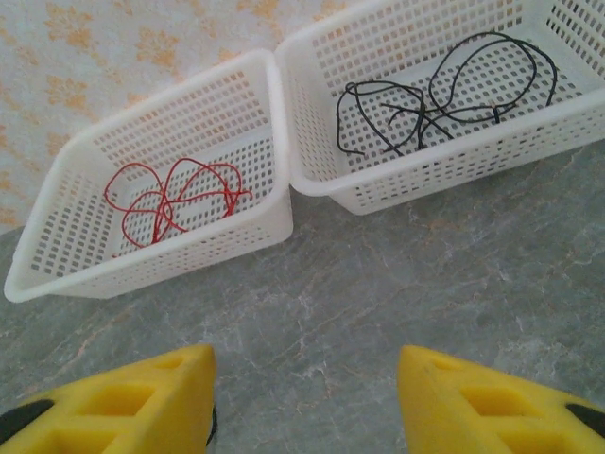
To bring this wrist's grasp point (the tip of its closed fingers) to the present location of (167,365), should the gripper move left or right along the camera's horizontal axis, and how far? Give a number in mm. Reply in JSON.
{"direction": "left", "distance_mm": 30}

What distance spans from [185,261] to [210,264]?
0.114 feet

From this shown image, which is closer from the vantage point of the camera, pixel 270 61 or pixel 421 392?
pixel 421 392

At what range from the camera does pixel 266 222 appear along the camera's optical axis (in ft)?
1.15

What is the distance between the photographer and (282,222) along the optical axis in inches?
14.68

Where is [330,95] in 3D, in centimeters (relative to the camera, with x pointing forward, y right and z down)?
(50.5, 3.3, -17.6)

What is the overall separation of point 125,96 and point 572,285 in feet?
1.82

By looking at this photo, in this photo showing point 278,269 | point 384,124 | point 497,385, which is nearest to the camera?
point 497,385

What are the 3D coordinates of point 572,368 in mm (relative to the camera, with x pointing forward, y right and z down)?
(271, 197, 107)

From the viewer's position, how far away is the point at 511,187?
362 millimetres

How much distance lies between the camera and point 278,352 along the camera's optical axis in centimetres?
36.1

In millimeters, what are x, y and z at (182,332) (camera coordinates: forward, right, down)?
(415, -139, 122)

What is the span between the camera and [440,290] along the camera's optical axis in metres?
0.34

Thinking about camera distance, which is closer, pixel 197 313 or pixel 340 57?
pixel 197 313

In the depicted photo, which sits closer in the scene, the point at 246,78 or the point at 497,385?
the point at 497,385

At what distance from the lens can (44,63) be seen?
45.3 cm

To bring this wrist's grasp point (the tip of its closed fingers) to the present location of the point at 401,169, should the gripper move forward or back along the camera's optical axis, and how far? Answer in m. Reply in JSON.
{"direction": "forward", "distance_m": 0.200}

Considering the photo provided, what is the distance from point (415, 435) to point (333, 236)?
12.94 inches

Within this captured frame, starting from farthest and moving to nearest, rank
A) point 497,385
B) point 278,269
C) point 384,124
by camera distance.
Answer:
point 384,124 → point 278,269 → point 497,385

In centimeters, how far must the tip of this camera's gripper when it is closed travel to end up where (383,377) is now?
25.0

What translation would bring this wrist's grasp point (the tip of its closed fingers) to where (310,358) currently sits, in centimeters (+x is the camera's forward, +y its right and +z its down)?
(25.3, 0.4, 9.2)

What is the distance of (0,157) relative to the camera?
0.55m

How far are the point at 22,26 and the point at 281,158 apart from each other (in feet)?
1.15

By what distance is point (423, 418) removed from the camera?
75 millimetres

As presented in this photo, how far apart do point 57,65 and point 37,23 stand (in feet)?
0.17

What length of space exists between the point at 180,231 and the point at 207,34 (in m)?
0.25

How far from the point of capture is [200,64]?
48.2 cm
